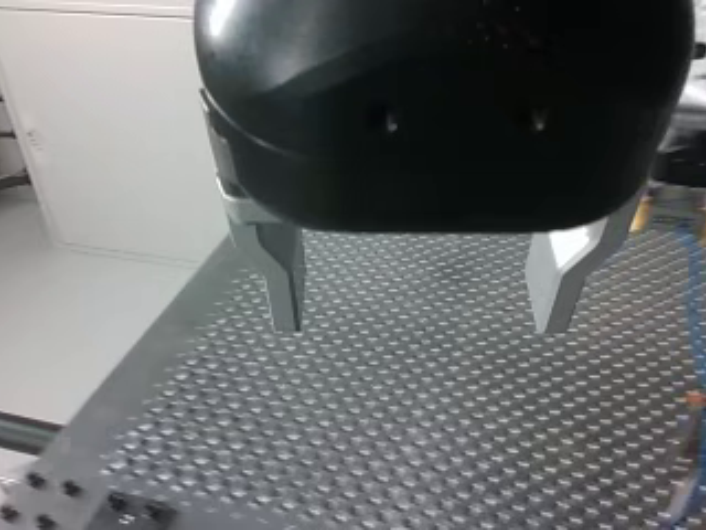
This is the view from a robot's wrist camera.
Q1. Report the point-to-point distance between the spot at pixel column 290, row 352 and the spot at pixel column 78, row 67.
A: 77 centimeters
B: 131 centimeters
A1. B

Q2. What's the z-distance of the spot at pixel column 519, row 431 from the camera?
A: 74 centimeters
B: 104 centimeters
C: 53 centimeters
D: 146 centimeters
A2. C

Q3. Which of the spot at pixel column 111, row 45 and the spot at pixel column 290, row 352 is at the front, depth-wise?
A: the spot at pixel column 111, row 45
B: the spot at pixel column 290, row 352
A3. B

